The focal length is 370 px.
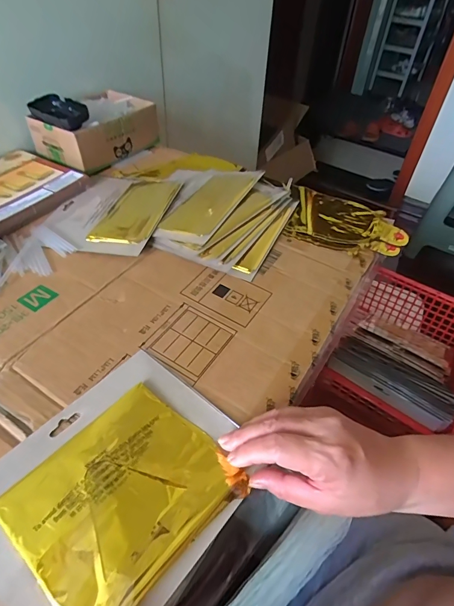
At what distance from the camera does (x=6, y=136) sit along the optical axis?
0.65m

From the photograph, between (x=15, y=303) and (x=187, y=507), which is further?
(x=15, y=303)

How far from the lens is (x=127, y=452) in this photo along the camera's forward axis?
29.7 centimetres

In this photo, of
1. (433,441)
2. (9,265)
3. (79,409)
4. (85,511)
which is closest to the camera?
(85,511)

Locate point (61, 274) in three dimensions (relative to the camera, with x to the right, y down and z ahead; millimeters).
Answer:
(-200, -35, 451)

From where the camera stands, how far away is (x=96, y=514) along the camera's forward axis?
267mm

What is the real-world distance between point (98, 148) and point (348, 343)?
0.55 metres

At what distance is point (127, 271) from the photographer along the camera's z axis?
45.5 centimetres

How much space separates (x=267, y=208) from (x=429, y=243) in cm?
159.9

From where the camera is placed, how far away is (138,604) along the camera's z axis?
0.24 meters

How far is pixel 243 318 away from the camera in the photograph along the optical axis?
0.42 m

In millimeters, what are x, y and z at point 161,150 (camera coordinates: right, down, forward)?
(-123, -286, 703)

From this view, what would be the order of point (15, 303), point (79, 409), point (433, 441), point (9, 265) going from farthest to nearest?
point (9, 265)
point (15, 303)
point (79, 409)
point (433, 441)

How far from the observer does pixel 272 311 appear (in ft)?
1.40

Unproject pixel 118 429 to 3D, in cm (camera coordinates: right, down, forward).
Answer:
(-9.1, 10.6, 31.2)

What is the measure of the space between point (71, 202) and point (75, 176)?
4.8 cm

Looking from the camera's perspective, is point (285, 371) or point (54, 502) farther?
point (285, 371)

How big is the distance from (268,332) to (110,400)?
17.6 centimetres

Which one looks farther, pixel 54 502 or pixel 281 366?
pixel 281 366

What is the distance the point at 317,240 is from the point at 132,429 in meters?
0.36

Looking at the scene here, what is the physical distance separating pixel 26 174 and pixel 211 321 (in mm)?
412

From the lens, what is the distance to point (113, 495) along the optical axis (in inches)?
10.93

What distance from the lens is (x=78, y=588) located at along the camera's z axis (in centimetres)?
23.9
